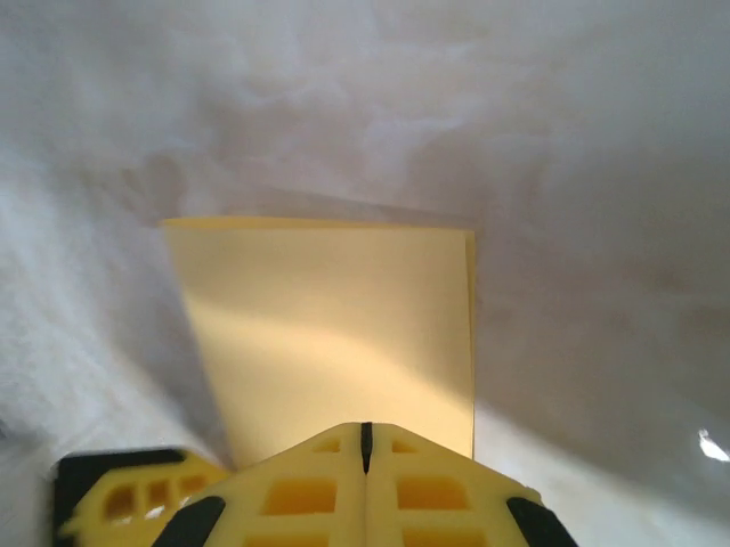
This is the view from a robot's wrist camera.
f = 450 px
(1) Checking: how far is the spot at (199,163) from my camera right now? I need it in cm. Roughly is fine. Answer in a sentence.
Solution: The spot at (199,163) is at a depth of 13 centimeters.
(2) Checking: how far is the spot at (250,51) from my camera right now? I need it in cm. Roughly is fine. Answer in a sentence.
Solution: The spot at (250,51) is at a depth of 11 centimeters.
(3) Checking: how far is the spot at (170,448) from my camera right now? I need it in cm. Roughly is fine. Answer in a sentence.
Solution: The spot at (170,448) is at a depth of 16 centimeters.
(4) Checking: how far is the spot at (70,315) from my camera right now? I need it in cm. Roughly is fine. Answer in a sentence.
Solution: The spot at (70,315) is at a depth of 24 centimeters.
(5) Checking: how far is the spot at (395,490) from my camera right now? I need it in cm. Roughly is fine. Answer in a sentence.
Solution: The spot at (395,490) is at a depth of 7 centimeters.
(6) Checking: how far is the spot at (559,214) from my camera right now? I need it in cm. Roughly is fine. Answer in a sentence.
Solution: The spot at (559,214) is at a depth of 8 centimeters.
